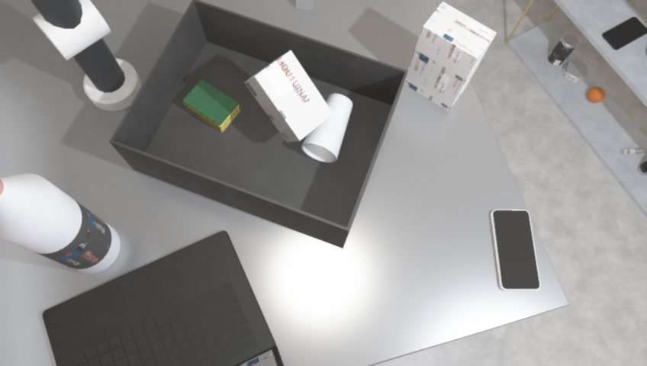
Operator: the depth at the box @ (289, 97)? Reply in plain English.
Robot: In this image, the depth of the box @ (289, 97) is roughly 79.0 cm.
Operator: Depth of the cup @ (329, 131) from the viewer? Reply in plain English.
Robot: The range from the camera to the cup @ (329, 131) is 85.7 cm.
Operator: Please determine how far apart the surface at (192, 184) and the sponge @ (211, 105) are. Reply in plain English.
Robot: Taking depth into account, the surface at (192, 184) and the sponge @ (211, 105) are 16.1 cm apart.
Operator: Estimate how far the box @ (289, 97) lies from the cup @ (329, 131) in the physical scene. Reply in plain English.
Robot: From the cup @ (329, 131) to the box @ (289, 97) it is 10.3 cm.
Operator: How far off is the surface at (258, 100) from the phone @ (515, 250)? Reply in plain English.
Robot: The phone @ (515, 250) and the surface at (258, 100) sit about 50.7 cm from each other.
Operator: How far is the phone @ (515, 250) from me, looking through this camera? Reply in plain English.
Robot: In this image, the depth of the phone @ (515, 250) is roughly 85.8 cm.
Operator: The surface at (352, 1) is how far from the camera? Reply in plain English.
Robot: From the lens, the surface at (352, 1) is about 104.1 cm away.
